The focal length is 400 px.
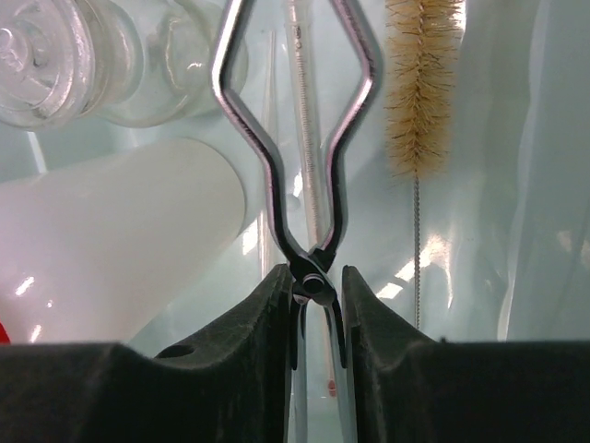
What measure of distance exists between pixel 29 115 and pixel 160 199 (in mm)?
46

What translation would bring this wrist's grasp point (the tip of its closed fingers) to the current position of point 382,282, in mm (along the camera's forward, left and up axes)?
(38, -32, -9)

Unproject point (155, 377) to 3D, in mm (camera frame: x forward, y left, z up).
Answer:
(44, 15, -17)

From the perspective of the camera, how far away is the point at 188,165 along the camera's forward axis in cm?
16.4

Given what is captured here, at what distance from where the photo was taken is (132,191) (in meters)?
0.13

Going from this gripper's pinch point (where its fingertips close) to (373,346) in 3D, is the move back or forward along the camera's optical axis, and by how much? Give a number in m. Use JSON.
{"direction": "back", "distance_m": 0.076}

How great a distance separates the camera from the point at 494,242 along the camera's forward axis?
16.5 cm

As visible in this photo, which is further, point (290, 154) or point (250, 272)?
point (250, 272)

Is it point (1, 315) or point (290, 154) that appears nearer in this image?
point (1, 315)

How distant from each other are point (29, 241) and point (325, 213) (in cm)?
11.3

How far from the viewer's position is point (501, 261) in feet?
0.55

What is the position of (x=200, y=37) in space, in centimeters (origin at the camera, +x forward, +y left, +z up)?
(14.3, 3.3, 6.4)

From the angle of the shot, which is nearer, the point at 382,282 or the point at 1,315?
the point at 1,315

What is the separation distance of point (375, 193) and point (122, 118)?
10.1 centimetres

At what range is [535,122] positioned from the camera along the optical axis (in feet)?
0.49

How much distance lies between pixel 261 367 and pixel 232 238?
109mm

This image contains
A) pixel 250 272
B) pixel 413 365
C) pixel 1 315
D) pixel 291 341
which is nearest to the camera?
pixel 413 365

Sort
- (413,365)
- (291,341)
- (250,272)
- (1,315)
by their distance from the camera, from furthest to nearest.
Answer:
(250,272) → (291,341) → (1,315) → (413,365)

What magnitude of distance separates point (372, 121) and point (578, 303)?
4.86 inches

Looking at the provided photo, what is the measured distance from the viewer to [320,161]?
17.6 centimetres

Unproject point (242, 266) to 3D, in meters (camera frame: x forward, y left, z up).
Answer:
(0.207, 0.026, -0.023)

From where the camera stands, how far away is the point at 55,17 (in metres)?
0.10

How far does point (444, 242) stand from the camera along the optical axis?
169 millimetres

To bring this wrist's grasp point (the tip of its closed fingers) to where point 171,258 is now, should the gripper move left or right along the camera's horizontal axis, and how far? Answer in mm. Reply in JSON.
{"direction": "left", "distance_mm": 51}

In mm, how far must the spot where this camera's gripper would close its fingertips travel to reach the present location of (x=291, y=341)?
26

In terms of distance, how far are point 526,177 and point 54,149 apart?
0.750 feet

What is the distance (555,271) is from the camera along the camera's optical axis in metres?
0.17
